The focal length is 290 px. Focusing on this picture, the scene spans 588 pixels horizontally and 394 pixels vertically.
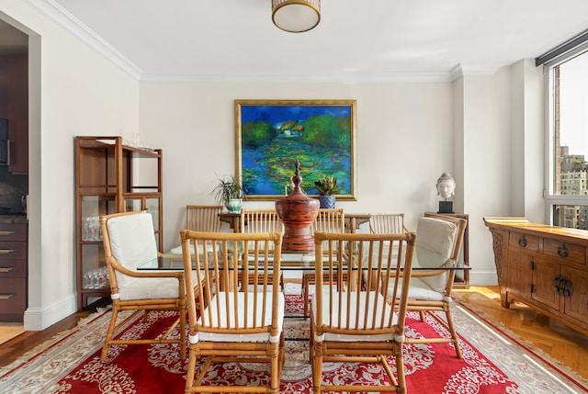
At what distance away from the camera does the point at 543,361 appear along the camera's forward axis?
198 centimetres

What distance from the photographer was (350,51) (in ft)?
10.9

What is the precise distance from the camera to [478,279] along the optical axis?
371 cm

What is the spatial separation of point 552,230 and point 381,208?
1.83 meters

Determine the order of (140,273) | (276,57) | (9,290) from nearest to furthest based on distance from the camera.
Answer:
(140,273) → (9,290) → (276,57)

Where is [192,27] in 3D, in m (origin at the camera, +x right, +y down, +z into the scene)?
(-0.99, -1.65, 2.81)

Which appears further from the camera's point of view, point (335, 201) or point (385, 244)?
point (335, 201)

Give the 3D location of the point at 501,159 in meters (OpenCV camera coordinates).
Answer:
(2.65, -0.48, 3.70)

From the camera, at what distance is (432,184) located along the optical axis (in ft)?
13.1

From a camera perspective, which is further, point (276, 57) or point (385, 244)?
point (276, 57)

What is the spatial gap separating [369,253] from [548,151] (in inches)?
129

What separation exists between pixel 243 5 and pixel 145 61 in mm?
1816

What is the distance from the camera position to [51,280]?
8.39 feet

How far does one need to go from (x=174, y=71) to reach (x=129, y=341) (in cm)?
330

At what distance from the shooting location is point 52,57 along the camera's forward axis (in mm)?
2576

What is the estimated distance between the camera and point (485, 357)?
6.61ft

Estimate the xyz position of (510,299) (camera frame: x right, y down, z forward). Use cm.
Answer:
(216, 103, 288)

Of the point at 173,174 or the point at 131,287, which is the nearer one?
the point at 131,287

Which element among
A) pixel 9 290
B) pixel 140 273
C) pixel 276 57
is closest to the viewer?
pixel 140 273

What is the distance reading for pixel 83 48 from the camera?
2957 millimetres

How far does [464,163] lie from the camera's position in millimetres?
3732

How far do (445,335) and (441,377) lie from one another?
1.97ft

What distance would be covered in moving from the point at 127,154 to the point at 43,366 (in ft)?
7.89
